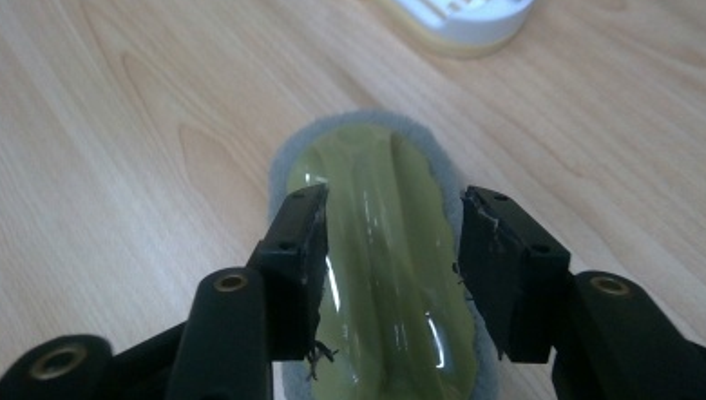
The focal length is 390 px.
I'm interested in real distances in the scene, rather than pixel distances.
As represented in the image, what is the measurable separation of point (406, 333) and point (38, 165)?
0.637 ft

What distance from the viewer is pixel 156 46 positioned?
21.3cm

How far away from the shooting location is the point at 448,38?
0.636ft

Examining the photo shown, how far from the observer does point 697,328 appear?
0.528 feet

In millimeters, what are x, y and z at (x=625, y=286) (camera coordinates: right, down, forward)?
(47, 15, 67)

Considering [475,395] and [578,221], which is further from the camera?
[578,221]

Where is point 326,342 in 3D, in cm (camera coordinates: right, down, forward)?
(-0.8, 4.4, 12.2)

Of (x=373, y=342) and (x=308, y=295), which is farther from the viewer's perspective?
(x=373, y=342)

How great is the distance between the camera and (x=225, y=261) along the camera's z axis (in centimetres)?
17.5

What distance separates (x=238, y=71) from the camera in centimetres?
20.6

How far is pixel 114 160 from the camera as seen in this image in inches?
7.59

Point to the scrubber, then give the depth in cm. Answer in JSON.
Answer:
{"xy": [386, 283], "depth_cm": 12.9}

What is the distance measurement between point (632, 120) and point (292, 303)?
0.644ft

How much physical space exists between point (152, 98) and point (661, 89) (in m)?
0.258

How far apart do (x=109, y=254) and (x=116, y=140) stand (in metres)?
0.058

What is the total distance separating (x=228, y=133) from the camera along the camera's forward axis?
195 millimetres

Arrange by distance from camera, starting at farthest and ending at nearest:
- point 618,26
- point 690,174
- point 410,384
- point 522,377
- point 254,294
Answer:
point 618,26 → point 690,174 → point 522,377 → point 410,384 → point 254,294

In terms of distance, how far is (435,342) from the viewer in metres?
0.126
